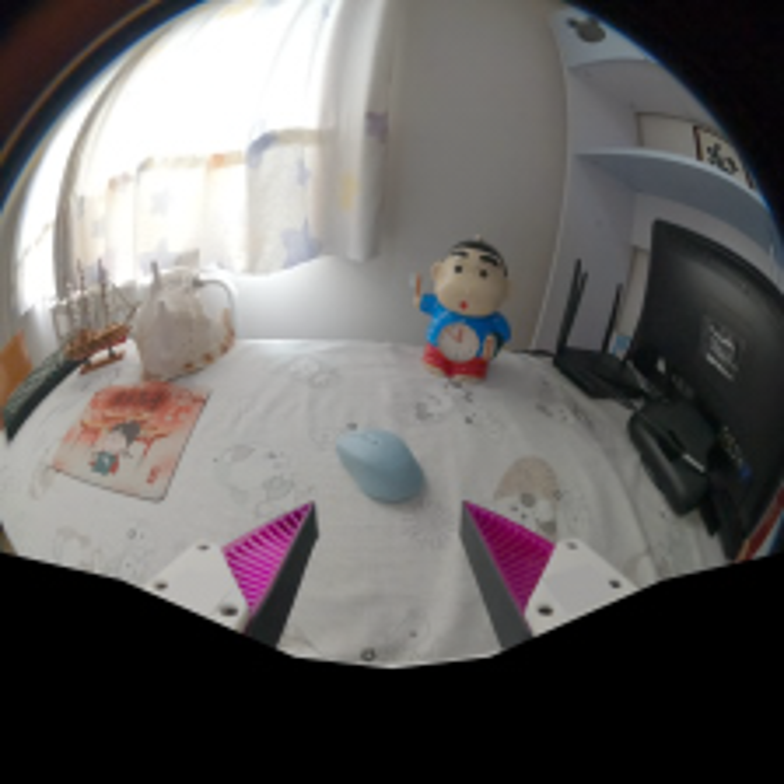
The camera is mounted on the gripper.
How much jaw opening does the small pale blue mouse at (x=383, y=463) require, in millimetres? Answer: 54
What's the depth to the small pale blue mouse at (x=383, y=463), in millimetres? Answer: 283
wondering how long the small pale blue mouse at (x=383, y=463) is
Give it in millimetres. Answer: 84
